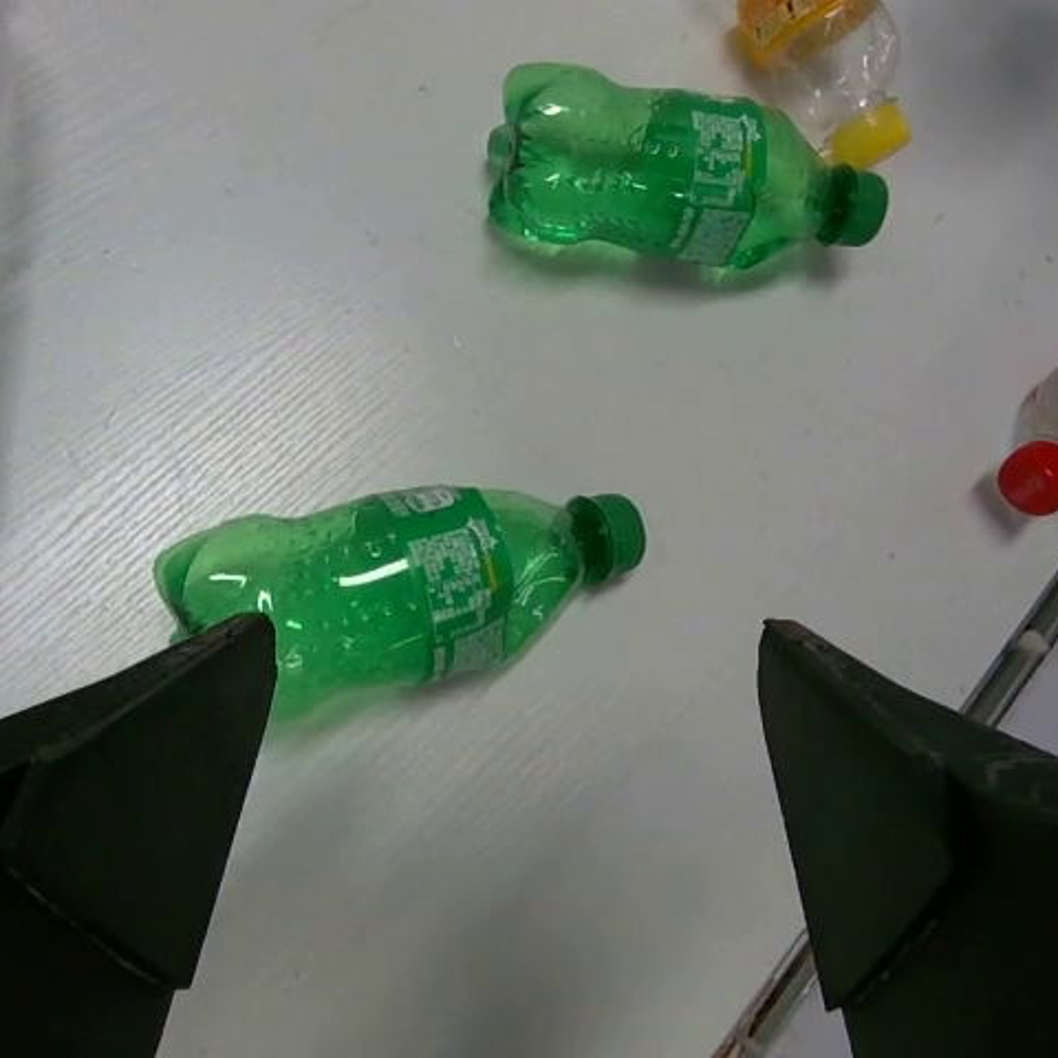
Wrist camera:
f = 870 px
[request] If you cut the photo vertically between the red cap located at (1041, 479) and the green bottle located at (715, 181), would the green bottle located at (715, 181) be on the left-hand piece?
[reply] yes
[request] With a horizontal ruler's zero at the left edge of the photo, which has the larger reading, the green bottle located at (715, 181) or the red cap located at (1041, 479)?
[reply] the red cap
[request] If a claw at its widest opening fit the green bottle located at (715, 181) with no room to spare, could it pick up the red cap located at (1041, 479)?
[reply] yes
